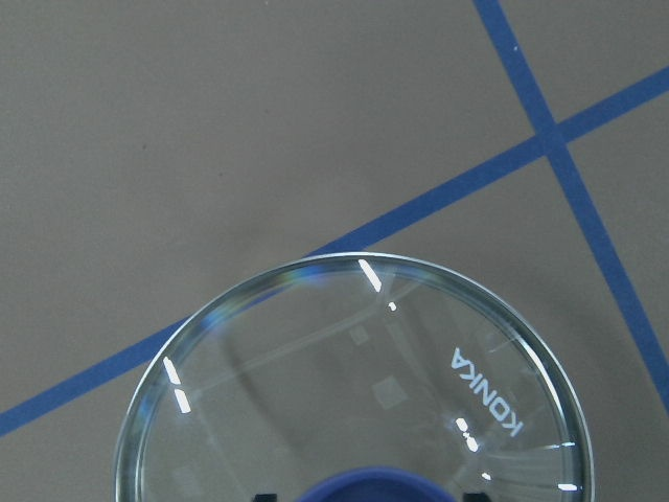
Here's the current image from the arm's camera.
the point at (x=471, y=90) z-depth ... 22 centimetres
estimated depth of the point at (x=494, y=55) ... 22 centimetres
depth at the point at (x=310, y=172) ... 22 centimetres
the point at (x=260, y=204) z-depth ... 22 centimetres
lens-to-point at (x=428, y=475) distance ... 21 centimetres
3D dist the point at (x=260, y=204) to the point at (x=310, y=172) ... 3 centimetres
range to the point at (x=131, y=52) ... 22 centimetres
